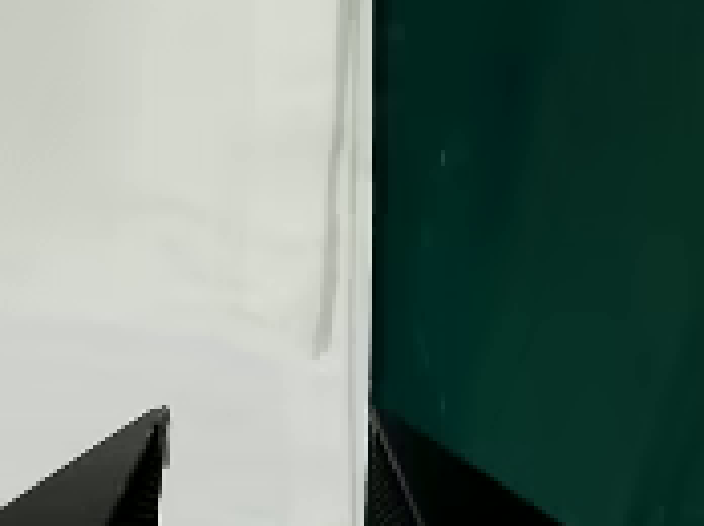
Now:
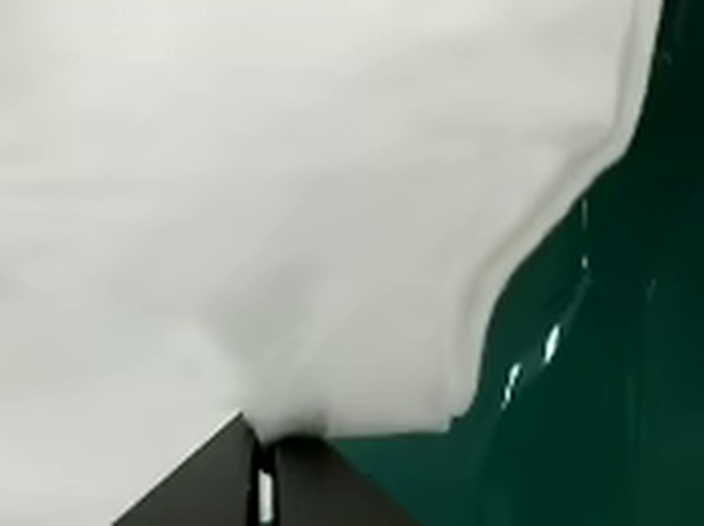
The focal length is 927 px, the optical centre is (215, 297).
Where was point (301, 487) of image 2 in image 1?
on the gripper
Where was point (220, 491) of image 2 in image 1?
on the gripper
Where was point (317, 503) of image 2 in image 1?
on the gripper
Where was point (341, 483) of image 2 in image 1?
on the gripper
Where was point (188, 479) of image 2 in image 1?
on the gripper
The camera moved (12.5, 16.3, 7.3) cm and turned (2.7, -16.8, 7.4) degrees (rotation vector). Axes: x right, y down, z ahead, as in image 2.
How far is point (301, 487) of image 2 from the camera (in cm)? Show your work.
Match in image 1: it moves with the camera, so can't triangulate
Estimated depth ≈ 13.5 cm
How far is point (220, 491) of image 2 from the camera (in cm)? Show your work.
Match in image 1: it moves with the camera, so can't triangulate
Estimated depth ≈ 12.9 cm
